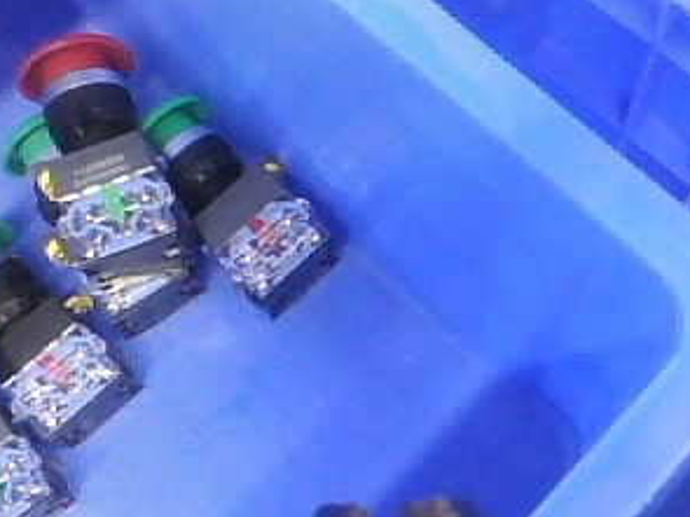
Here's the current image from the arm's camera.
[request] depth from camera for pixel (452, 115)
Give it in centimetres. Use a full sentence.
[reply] The z-distance from the camera to pixel (452, 115) is 26.2 centimetres.
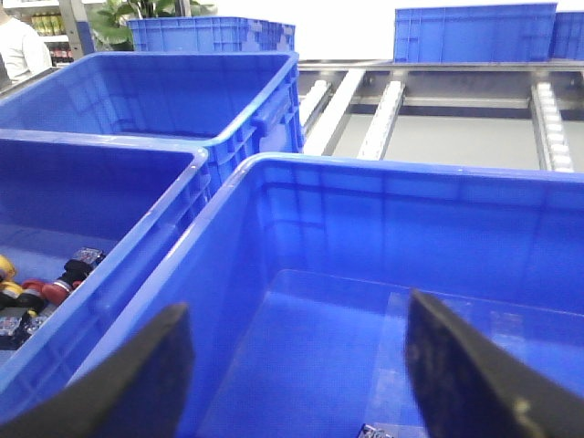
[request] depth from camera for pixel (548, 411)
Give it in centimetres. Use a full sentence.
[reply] The z-distance from the camera to pixel (548, 411) is 6.5 centimetres.
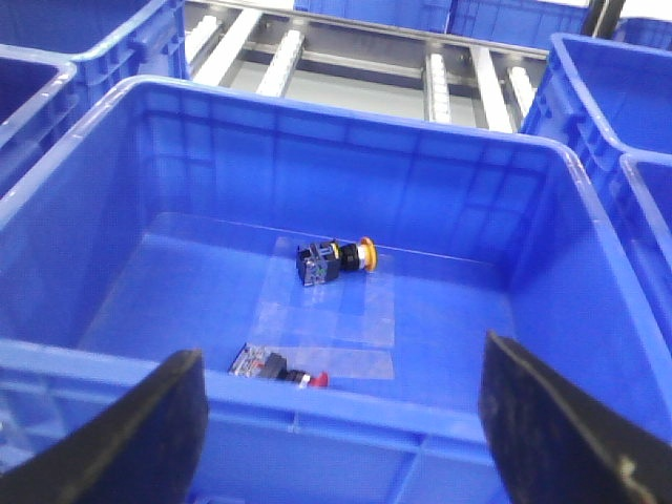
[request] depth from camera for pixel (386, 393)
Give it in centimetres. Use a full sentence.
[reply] The z-distance from the camera to pixel (386, 393) is 46.3 centimetres.
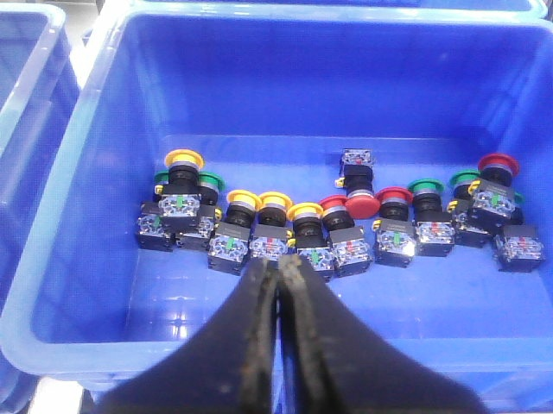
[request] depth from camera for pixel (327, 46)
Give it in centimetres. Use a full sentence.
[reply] The z-distance from the camera to pixel (327, 46) is 42.3 centimetres.
